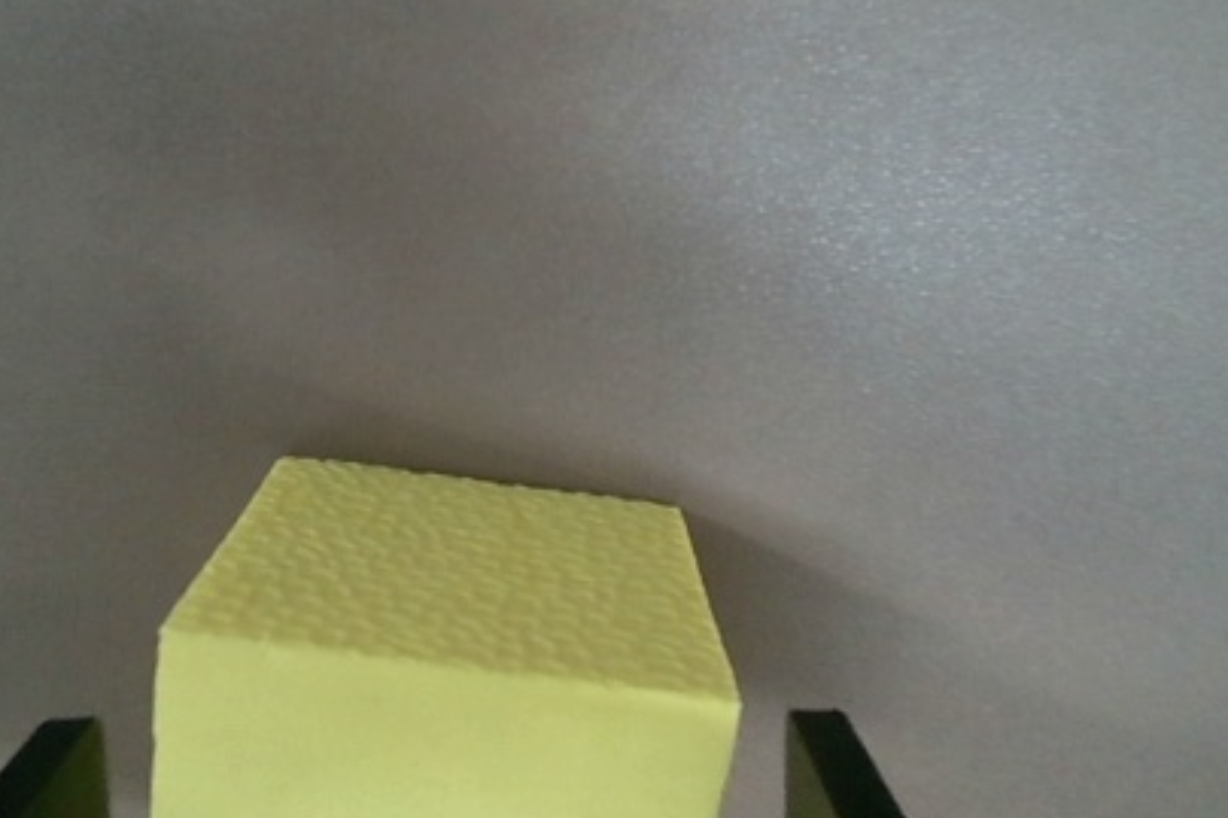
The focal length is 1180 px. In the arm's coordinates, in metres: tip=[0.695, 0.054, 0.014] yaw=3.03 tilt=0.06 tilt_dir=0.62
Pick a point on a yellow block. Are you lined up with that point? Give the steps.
Yellow block: pixel (445, 716)
Spot straight below the gripper: (446, 737)
Offset right in the image ≈ 0.005 m
Offset up in the image ≈ 0.027 m
Image right, in the arm's axes = (cos(yaw), sin(yaw)) = (cos(3.03), sin(3.03)) = (-0.994, 0.111)
Image up, in the arm's axes = (-sin(yaw), cos(yaw)) = (-0.111, -0.994)
Move = offset right × image right + offset up × image up = 0.005 × (-0.994, 0.111) + 0.027 × (-0.111, -0.994) = (-0.008, -0.026) m
Target = tip + move = (0.695, 0.054) + (-0.008, -0.026) = (0.687, 0.028) m
Length of the move = √((-0.008)² + (-0.026)²) = 0.027 m
Lined up (within 0.02 m)? 0.027 ≥ 0.02, so no
